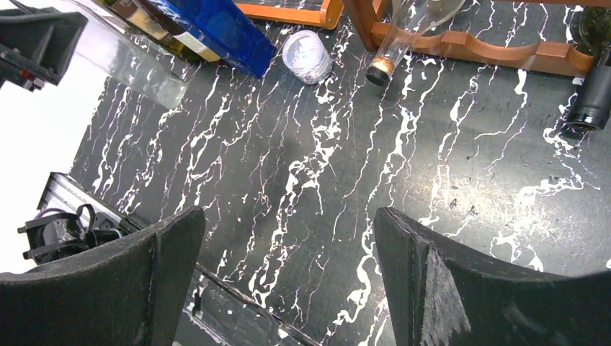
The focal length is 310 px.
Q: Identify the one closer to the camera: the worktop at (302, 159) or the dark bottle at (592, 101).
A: the dark bottle
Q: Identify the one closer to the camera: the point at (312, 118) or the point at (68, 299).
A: the point at (68, 299)
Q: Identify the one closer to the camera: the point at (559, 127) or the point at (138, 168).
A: the point at (559, 127)
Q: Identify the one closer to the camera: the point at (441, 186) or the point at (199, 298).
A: the point at (441, 186)
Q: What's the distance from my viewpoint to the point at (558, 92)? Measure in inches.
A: 13.4 in
